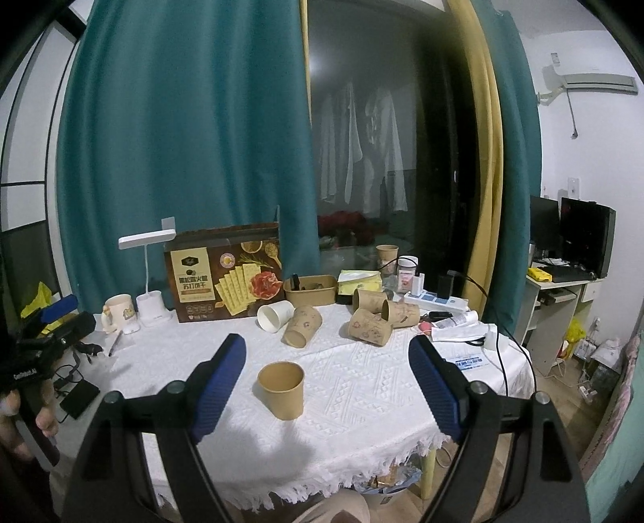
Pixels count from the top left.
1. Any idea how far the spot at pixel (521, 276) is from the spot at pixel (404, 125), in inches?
40.6 inches
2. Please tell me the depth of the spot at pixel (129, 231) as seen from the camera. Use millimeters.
598 millimeters
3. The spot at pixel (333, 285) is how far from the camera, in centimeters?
81.6 centimeters
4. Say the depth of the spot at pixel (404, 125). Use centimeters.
121.5 centimeters
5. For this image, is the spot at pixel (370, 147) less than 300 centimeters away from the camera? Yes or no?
Yes
